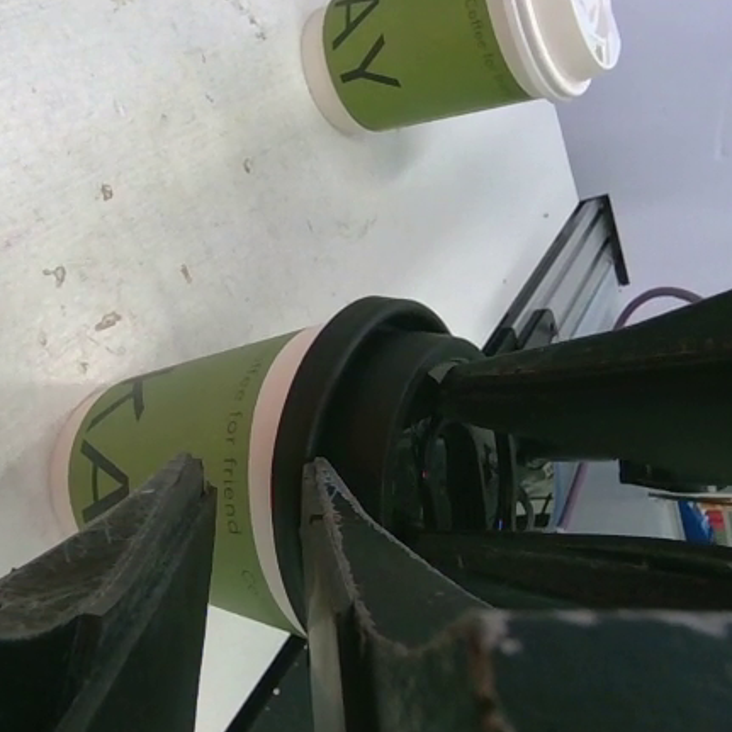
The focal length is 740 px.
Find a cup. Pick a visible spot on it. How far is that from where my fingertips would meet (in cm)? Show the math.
Where the fingertips would meet: at (249, 471), depth ≈ 14.9 cm
Cup: at (430, 43), depth ≈ 30.0 cm
Ahead = object depth - fingertip depth = 30.0 - 14.9 = 15.1 cm
Right of the fingertips ≈ 6.9 cm
Down from the fingertips ≈ -15.8 cm
Straight-line distance = sqrt(ahead^2 + right^2 + down^2) = sqrt(15.1^2 + 6.9^2 + (-15.8)^2) = 22.9 cm
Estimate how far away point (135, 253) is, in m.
0.262
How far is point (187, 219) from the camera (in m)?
0.282
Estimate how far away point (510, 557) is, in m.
0.131
